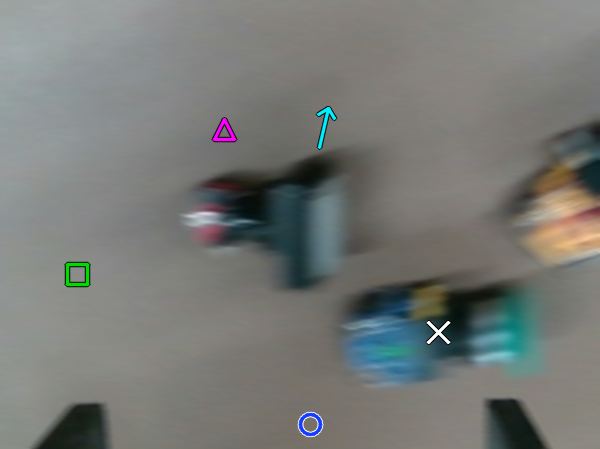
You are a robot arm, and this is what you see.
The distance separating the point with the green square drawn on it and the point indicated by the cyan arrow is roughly 0.16 m.
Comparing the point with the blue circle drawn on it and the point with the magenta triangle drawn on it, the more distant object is the point with the blue circle drawn on it.
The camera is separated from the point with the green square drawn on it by 0.33 m.
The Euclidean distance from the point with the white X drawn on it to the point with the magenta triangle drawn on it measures 0.13 m.
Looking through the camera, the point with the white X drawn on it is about 0.28 m away.
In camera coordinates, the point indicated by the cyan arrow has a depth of 0.27 m.
